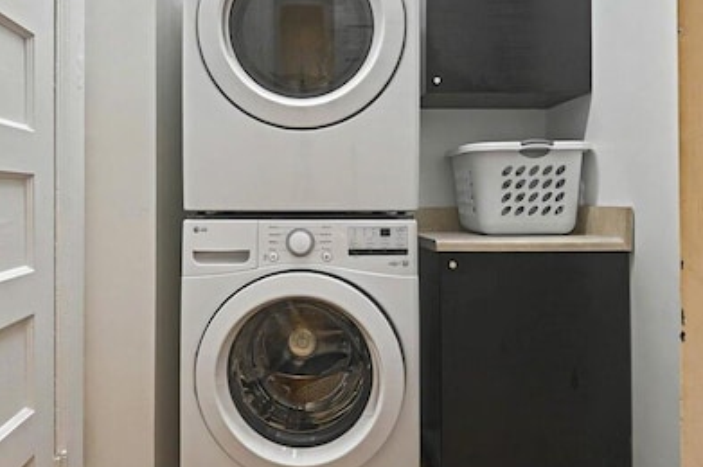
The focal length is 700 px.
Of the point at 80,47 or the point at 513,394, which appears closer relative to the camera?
the point at 80,47

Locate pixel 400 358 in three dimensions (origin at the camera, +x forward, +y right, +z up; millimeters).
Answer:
(1704, 114, -298)

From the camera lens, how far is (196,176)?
5.65 ft

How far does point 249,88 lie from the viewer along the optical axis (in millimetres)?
1712

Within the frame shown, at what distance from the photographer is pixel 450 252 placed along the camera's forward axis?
6.41 feet

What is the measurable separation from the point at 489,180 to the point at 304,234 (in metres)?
0.70

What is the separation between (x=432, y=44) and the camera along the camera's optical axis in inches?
85.2

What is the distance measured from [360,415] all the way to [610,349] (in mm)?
729

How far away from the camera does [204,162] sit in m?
1.72

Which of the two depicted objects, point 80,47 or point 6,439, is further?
point 80,47

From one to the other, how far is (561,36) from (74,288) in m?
1.60

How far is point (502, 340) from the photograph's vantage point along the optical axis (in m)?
1.95

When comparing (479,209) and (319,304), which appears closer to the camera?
(319,304)

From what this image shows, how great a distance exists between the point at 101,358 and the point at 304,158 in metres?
0.70

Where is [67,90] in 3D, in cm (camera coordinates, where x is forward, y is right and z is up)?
(154, -64, 32)

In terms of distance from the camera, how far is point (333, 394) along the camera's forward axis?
179 cm

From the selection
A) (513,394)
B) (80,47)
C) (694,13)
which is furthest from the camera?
(513,394)

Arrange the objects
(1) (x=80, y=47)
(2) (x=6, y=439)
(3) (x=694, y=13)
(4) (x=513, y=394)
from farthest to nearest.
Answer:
(4) (x=513, y=394), (1) (x=80, y=47), (2) (x=6, y=439), (3) (x=694, y=13)

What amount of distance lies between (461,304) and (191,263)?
29.2 inches

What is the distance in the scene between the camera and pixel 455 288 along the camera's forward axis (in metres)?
1.95

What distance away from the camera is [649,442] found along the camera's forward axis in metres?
1.88

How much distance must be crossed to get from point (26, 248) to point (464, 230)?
149 cm

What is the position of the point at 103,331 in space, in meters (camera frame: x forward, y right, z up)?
(1.70, -0.61, -0.24)
